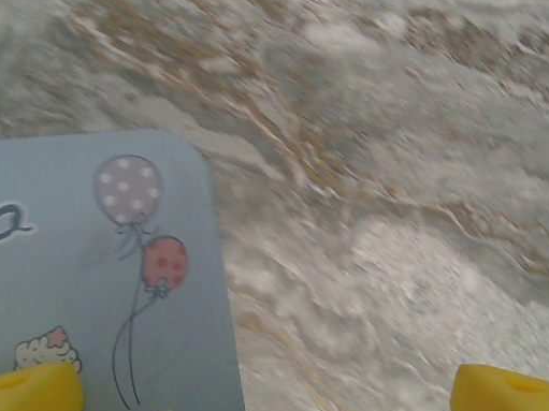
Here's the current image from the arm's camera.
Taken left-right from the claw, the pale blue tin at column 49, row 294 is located 5.0 centimeters to the left.
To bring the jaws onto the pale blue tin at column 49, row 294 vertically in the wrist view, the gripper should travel 1.6 centimeters up.
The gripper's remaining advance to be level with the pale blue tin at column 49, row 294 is 1.3 centimeters.
